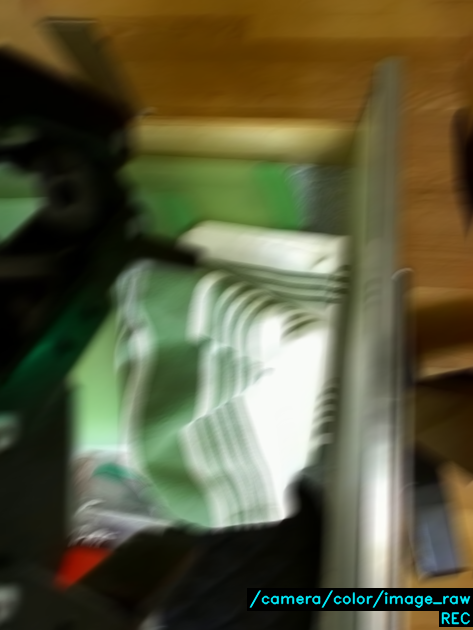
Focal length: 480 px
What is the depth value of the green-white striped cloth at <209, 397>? About 433 millimeters
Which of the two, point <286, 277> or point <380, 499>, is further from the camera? Point <286, 277>
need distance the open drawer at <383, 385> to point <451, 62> About 1029 millimeters
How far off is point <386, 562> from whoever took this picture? About 353 millimeters
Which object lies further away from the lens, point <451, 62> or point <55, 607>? Point <451, 62>
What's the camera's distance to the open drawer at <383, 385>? About 369 millimeters
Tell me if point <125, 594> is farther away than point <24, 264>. Yes
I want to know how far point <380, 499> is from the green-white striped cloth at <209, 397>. About 163 millimeters
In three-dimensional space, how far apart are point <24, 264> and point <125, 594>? About 89 millimeters
